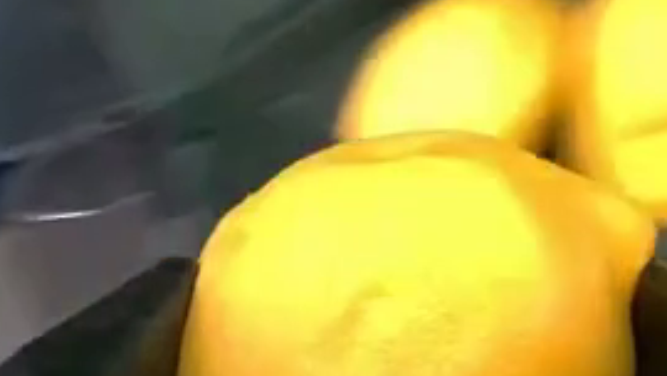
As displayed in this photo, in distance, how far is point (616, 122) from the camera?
180 mm

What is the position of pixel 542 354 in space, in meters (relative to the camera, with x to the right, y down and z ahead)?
(0.022, 0.018, 0.086)

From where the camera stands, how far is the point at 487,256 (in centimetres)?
8.9

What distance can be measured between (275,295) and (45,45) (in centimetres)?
18.7

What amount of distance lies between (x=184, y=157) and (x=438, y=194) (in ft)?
0.633

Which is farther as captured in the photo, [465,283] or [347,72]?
[347,72]

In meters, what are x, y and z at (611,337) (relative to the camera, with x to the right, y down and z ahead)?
(0.031, 0.017, 0.091)

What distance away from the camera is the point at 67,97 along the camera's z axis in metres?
0.246

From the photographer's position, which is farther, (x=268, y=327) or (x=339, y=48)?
(x=339, y=48)

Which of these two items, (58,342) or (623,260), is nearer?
(58,342)

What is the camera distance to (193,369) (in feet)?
0.291

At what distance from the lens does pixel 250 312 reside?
89mm

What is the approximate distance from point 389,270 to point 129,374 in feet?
0.097

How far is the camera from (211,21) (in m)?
0.261

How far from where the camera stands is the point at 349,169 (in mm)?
100

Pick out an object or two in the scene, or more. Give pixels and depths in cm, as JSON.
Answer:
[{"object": "fruit", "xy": [228, 372], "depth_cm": 8.7}, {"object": "yellow lemon", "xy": [398, 350], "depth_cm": 8.5}]

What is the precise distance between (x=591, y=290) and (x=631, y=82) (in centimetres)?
10.1

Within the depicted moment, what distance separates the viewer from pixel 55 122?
23.5cm
